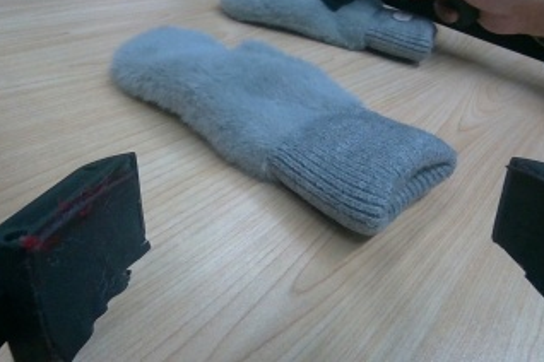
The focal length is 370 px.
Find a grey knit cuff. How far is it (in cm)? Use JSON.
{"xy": [360, 163], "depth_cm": 16.8}
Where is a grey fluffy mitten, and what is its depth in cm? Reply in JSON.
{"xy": [279, 120], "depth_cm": 20.3}
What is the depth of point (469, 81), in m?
0.346
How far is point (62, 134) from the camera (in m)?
0.205
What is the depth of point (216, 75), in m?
0.220
